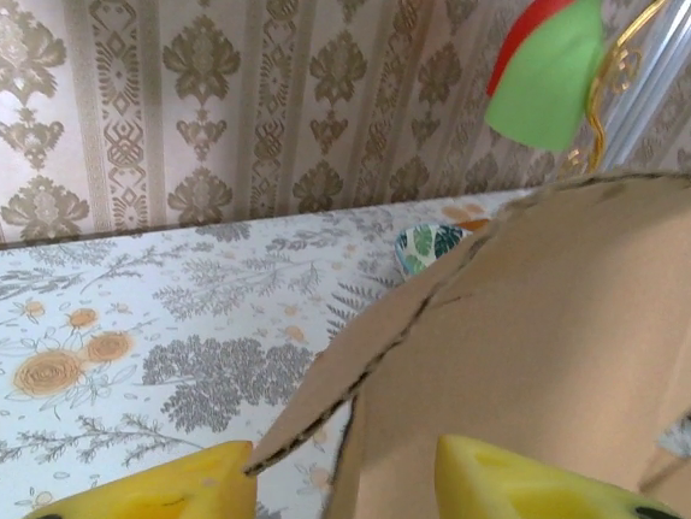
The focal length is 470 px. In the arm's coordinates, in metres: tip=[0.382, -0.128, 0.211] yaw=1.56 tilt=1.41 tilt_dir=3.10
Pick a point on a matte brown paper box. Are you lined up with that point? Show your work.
Matte brown paper box: pixel (556, 340)
Going straight down, the gripper lands: below the picture
Gap right in the picture ≈ 0.070 m
Gap up in the picture ≈ 0.056 m
Picture right, in the arm's axes = (cos(yaw), sin(yaw)) = (cos(1.56), sin(1.56)) = (0.011, 1.000)
Picture up, in the arm's axes = (-sin(yaw), cos(yaw)) = (-1.000, 0.011)
Move = gap right * picture right + gap up * picture up = 0.070 * (0.011, 1.000) + 0.056 * (-1.000, 0.011) = (-0.055, 0.071) m
Goal = tip + move = (0.382, -0.128) + (-0.055, 0.071) = (0.327, -0.057) m
Length of the move = sqrt((-0.055)^2 + 0.071^2) = 0.090 m
Lined up (within 0.02 m)? 0.090 >= 0.02, so no
